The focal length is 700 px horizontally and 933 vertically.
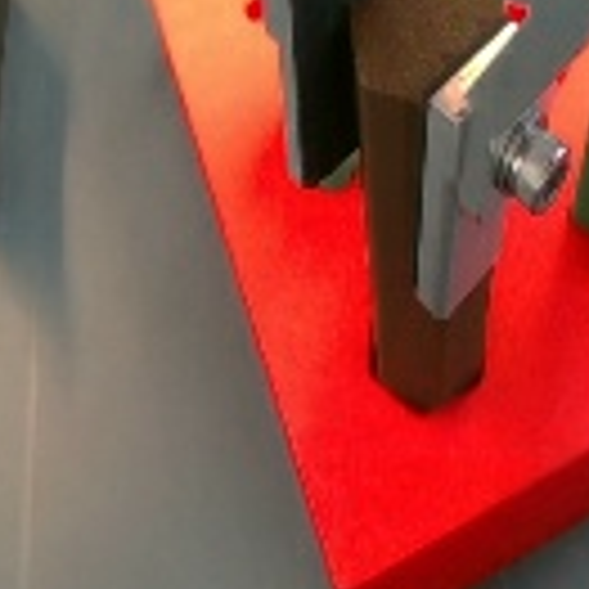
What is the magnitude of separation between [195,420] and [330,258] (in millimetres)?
73

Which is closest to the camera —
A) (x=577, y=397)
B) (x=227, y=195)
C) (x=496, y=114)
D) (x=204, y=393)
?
(x=496, y=114)

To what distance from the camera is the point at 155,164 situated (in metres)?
0.31

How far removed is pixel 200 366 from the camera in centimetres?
26.5

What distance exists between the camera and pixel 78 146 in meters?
0.32

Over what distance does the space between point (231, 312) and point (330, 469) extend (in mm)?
98

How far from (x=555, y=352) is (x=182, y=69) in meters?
0.16

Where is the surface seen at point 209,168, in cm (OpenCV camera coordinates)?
(-2.8, -3.2, 24.3)

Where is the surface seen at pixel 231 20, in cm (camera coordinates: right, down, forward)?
(-2.4, -7.9, 27.7)

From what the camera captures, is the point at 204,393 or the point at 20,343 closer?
the point at 204,393

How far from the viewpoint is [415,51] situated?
139mm

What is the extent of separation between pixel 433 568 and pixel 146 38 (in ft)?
0.81

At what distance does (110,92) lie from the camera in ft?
1.10

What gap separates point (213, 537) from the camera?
0.23 meters

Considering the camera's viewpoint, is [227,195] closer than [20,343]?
Yes

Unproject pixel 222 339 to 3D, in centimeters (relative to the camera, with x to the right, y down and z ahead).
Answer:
(-2.7, 1.3, 26.9)

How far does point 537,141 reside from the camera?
124 mm

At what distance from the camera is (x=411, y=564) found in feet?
0.58

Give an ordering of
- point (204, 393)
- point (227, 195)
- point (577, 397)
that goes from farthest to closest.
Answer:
point (204, 393)
point (227, 195)
point (577, 397)

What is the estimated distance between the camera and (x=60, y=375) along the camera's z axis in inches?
10.71

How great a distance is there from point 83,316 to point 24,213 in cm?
5.4

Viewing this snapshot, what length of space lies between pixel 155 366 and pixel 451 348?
0.432ft

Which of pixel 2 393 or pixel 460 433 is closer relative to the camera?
pixel 460 433
